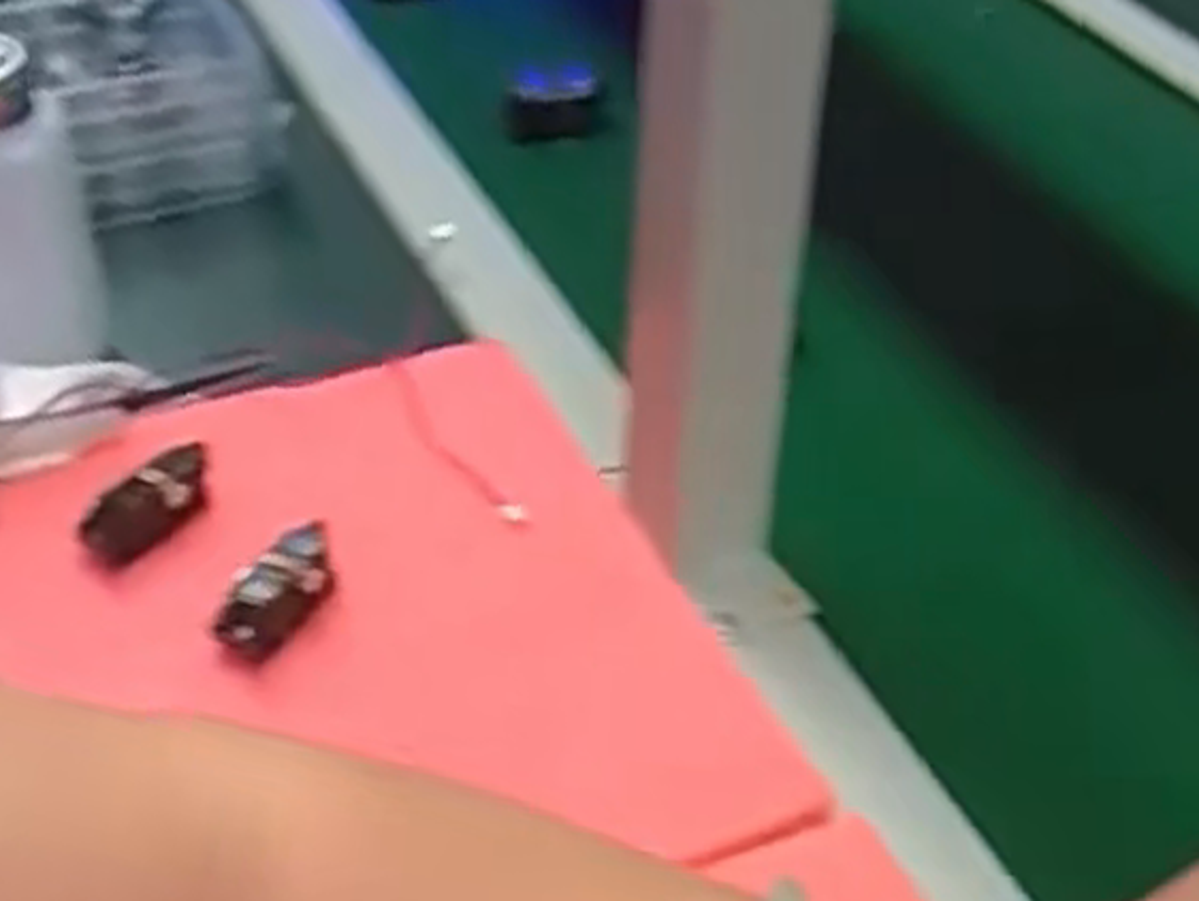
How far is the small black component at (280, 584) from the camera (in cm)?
53.9
